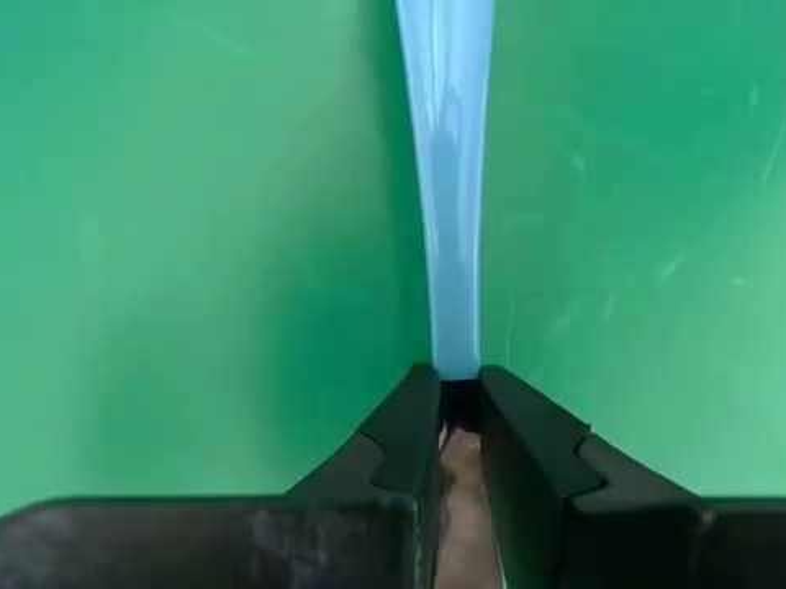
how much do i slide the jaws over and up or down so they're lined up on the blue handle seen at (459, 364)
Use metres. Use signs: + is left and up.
0.001, 0.005
